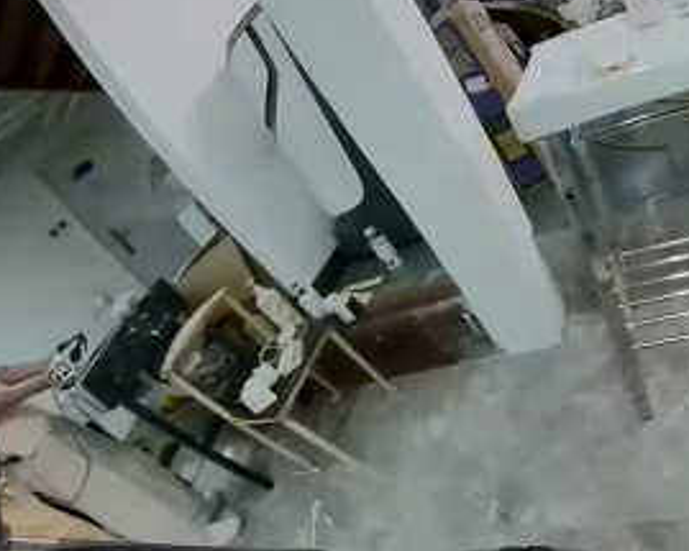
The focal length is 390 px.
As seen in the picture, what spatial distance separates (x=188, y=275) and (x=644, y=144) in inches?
81.60

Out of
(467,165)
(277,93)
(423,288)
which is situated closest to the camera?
(467,165)

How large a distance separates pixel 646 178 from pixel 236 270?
1.625 m

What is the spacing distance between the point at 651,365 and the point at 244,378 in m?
1.578

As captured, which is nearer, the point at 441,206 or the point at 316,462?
the point at 441,206

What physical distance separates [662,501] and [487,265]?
78.2 centimetres

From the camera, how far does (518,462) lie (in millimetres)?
917

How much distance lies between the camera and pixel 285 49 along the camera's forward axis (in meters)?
1.422

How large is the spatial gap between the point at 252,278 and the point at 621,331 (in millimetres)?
1488

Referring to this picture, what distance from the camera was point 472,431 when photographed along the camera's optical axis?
1120 millimetres

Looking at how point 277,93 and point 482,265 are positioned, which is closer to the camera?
point 482,265

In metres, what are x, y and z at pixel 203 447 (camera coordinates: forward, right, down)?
(1.584, -0.609, 0.652)

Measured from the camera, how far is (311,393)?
1.923 m

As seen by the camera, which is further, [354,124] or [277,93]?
[277,93]

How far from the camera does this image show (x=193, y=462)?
2566 millimetres

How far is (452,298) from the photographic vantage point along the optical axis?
1.213 metres

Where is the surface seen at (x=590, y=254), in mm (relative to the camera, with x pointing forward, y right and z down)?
(535, 376, -48)

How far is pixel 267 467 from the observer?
1838mm

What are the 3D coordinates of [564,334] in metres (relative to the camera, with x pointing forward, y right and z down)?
(1.137, 0.714, 0.179)

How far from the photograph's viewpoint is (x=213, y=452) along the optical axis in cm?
160.2

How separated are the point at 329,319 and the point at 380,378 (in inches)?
11.94

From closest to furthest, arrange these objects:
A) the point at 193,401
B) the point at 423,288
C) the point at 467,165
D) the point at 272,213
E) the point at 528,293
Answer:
the point at 467,165 < the point at 528,293 < the point at 423,288 < the point at 272,213 < the point at 193,401

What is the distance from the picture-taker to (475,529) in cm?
86.6
